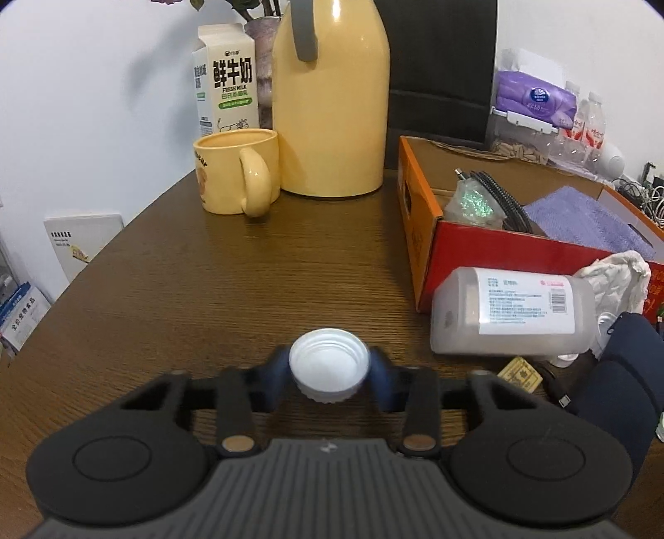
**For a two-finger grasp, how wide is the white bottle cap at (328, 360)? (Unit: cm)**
3.4 cm

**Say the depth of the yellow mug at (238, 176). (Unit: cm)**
28.5 cm

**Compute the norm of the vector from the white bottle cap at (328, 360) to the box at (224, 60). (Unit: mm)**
396 mm

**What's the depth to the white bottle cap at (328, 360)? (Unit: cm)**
13.2 cm

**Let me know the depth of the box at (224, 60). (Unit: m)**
0.318 m

